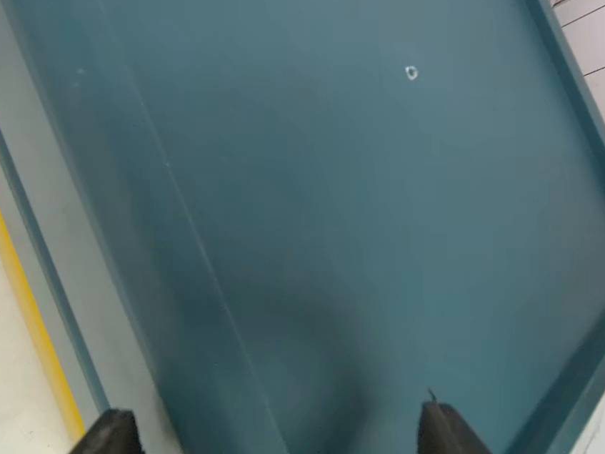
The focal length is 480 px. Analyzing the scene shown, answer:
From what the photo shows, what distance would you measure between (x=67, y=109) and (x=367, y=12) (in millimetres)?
87

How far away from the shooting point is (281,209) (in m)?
0.104

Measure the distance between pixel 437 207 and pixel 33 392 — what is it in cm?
23.5

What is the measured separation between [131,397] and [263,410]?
3.1 cm

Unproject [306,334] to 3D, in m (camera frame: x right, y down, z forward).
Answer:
(0.000, 0.020, 0.104)

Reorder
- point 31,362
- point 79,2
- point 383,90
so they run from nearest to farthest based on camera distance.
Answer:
point 79,2 < point 383,90 < point 31,362

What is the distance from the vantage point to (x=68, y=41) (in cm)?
7.6

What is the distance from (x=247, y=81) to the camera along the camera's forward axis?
103 millimetres

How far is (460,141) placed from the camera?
0.145m

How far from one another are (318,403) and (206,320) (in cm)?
3.3

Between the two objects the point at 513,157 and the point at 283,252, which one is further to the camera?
the point at 513,157

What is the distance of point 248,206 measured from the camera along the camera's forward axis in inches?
3.91

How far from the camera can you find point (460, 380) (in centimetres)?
13.1

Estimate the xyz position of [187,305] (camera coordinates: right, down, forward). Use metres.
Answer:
(-0.019, 0.012, 0.082)

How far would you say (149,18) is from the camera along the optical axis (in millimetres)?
91

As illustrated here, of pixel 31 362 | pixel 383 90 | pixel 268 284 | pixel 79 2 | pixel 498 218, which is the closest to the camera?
pixel 79 2

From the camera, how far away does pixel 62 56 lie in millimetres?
76

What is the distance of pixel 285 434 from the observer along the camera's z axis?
0.322ft

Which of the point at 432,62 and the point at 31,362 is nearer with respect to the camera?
the point at 432,62

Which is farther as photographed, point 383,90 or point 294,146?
point 383,90

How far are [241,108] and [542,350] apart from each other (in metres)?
0.111

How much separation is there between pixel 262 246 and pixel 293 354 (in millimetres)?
21

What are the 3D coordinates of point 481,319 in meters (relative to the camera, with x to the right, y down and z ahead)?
(0.047, 0.022, 0.139)
